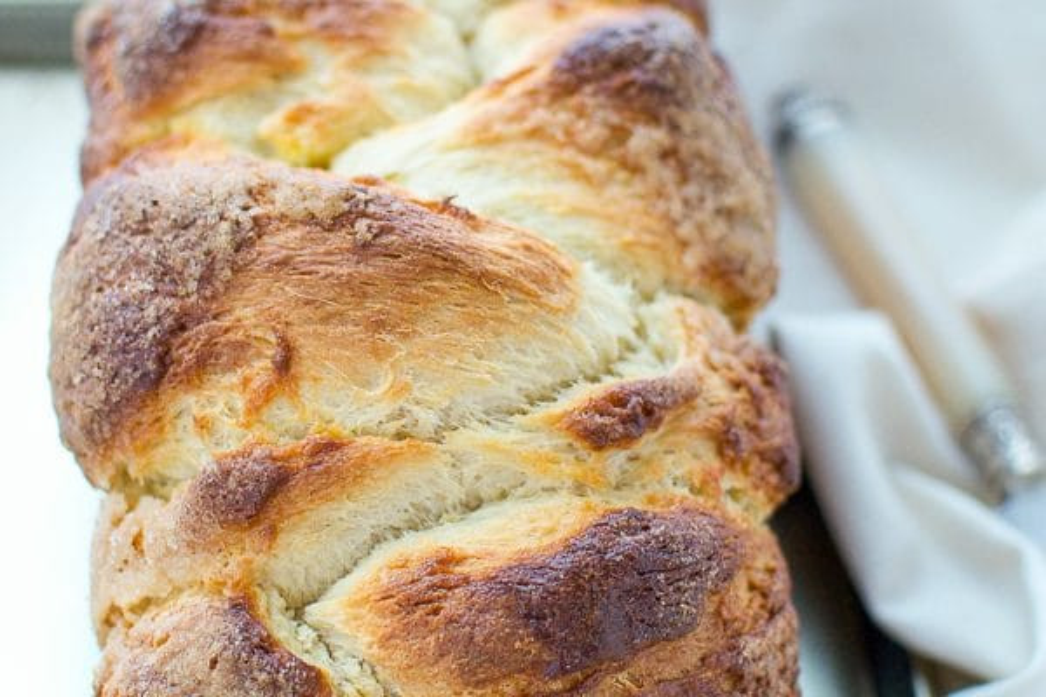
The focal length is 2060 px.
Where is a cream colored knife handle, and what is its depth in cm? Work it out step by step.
Position in the image: (902, 283)
Opposite edges: (787, 98), (1024, 481)
Apparent size = √((1024 - 787)² + (481 - 98)²) = 450 px
Real size ≈ 9.5 cm
Distance = focal length · real size / apparent size = 2060 · 9.5 / 450 = 43.5 cm
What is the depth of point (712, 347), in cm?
33.6
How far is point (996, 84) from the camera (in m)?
0.473
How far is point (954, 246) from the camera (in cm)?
46.0
